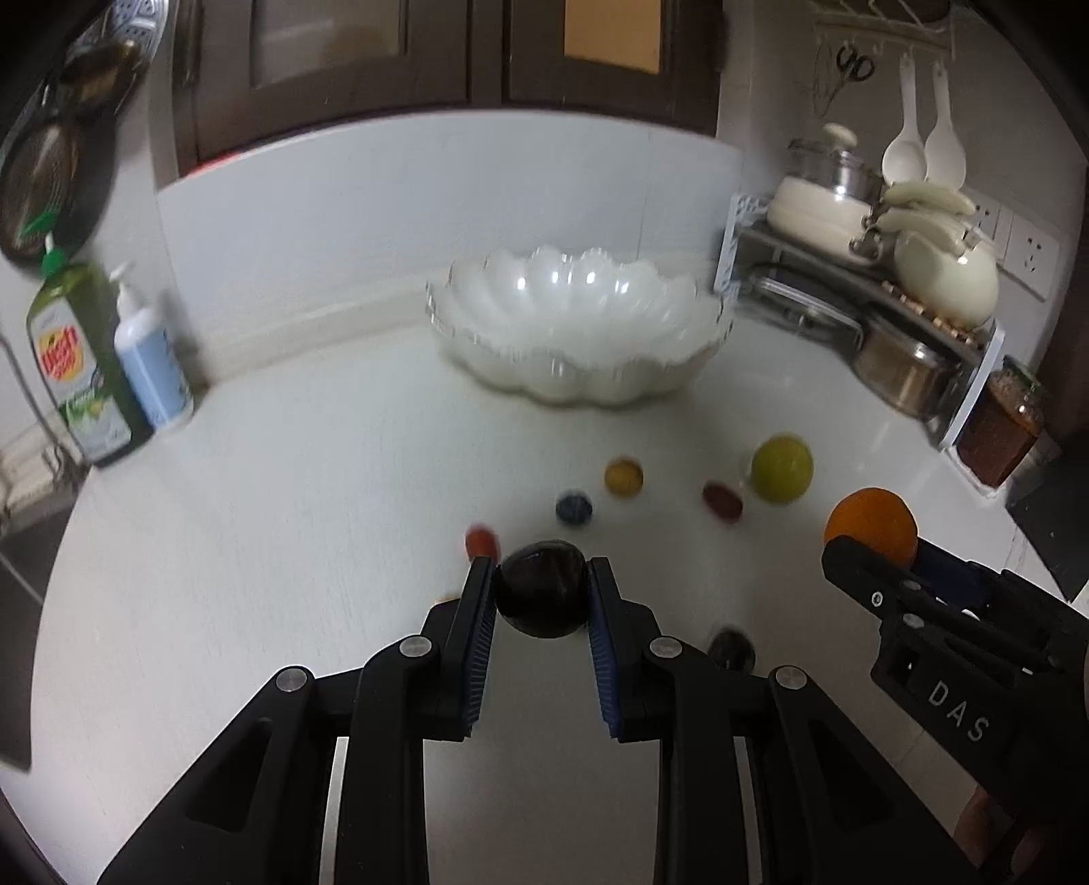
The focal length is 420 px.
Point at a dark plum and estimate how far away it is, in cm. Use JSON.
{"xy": [542, 599], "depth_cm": 10.8}
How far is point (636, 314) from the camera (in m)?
0.443
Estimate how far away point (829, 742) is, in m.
0.045
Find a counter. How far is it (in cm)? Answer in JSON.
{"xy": [272, 545], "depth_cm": 23.4}
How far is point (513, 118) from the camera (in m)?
0.347
